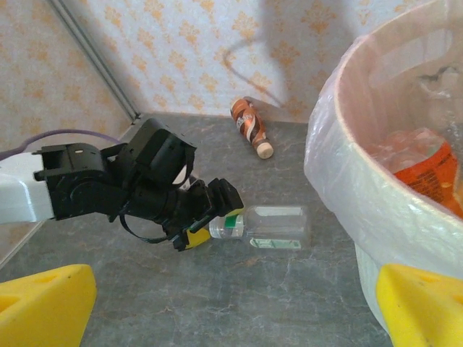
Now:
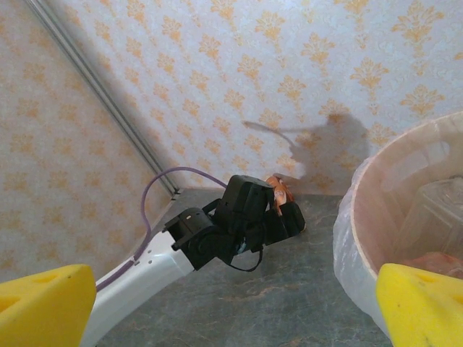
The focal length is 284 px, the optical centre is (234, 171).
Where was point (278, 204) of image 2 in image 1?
[247, 127]
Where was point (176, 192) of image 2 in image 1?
[137, 117]
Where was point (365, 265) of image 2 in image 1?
[348, 141]
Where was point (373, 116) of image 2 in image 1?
[361, 27]
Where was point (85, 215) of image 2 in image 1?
[27, 130]
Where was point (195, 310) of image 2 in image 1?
[150, 232]
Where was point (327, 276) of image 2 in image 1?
[290, 200]
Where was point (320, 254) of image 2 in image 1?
[286, 180]
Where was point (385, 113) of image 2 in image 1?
[376, 22]
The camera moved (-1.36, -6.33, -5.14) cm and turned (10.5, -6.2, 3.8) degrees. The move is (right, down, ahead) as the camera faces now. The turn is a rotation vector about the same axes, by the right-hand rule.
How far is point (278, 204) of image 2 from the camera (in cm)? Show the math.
In image 1: (247, 127)
Lens distortion: small
Without the rotation = (247, 127) rotated by (-10.5, 6.2, -3.8) degrees = (277, 177)
Disparity in y = 177 - 204 = -27 px
Pixels from centre = 177 - 171 = 6 px
Depth = (focal length · move down - pixels from centre · move ahead) / disparity = (284 · (-6.33) - 6 · (-5.14)) / (-27) = (-1797.72 - (-30.84)) / (-27) = -1766.88 / (-27) = 65.4 cm
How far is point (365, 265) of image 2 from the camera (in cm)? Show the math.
In image 1: (348, 141)
Lens distortion: small
Without the rotation = (348, 141) rotated by (-10.5, 6.2, -3.8) degrees = (384, 184)
Disparity in y = 184 - 265 = -81 px
Pixels from centre = 184 - 171 = 13 px
Depth = (focal length · move down - pixels from centre · move ahead) / disparity = (284 · (-6.33) - 13 · (-5.14)) / (-81) = (-1797.72 - (-66.82)) / (-81) = -1730.9 / (-81) = 21.4 cm
